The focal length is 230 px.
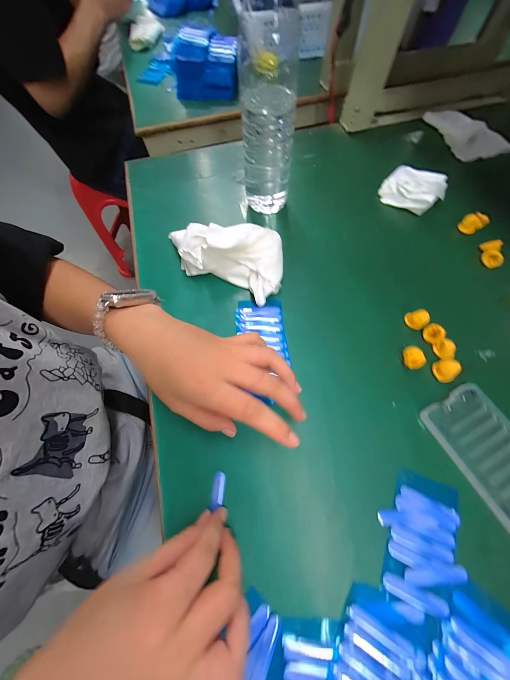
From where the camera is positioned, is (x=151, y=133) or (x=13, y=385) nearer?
(x=13, y=385)

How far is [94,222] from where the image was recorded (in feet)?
3.310

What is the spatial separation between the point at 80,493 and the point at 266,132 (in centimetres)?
45.6

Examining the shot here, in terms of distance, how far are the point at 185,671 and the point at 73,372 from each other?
247 millimetres

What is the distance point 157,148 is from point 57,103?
335 millimetres

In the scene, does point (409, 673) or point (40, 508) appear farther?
point (40, 508)

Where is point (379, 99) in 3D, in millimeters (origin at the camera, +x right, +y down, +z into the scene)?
(228, -437, 421)

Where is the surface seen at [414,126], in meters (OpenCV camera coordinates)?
(0.308, -0.413, 0.448)

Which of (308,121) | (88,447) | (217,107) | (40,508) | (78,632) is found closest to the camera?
(78,632)

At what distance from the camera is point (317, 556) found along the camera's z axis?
198 mm

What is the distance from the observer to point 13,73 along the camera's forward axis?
0.519 metres

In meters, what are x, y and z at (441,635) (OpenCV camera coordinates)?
(0.144, 0.228, 0.179)

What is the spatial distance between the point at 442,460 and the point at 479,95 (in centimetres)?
70.8

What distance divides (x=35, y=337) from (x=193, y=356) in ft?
0.575

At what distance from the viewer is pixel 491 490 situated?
20.6 cm

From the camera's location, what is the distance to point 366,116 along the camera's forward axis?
426 millimetres

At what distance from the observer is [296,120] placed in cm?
52.4

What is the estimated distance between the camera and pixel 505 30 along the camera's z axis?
1.669 ft

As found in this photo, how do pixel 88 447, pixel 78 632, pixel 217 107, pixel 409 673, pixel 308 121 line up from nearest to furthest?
1. pixel 78 632
2. pixel 409 673
3. pixel 88 447
4. pixel 217 107
5. pixel 308 121

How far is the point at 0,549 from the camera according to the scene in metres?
0.178

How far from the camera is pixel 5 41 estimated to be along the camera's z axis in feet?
1.591

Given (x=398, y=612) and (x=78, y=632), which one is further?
(x=398, y=612)

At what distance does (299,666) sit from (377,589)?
3.16 inches
